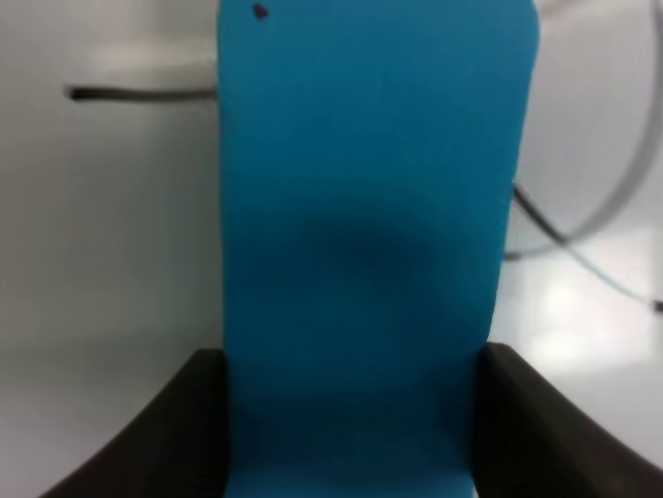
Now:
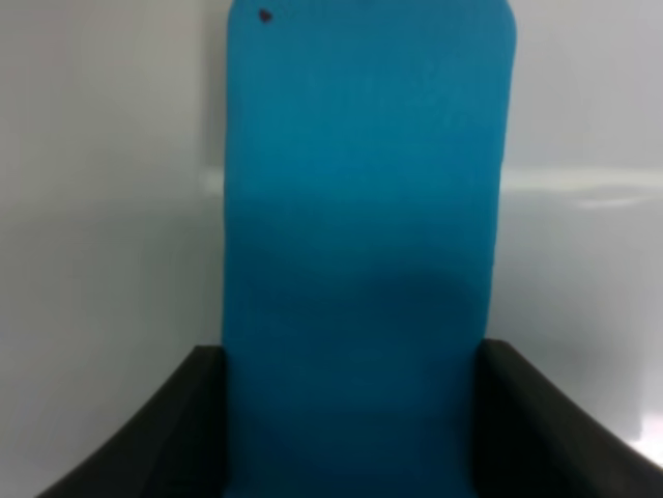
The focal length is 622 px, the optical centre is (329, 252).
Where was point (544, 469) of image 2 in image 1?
on the gripper
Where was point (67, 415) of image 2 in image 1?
out of view
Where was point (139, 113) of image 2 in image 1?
out of view
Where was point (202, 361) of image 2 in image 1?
on the gripper
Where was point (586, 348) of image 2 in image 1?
out of view
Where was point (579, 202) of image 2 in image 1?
out of view
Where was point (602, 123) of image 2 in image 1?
out of view
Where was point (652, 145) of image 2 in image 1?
out of view
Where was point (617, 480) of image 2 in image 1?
on the gripper
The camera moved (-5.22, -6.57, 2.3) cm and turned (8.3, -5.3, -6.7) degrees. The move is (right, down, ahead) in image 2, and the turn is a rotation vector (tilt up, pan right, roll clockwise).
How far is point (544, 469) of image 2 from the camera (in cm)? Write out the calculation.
In image 1: it moves with the camera, so can't triangulate
Depth ≈ 8.7 cm
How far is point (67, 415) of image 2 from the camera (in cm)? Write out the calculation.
In image 1: out of view, so can't triangulate
Depth ≈ 12.8 cm
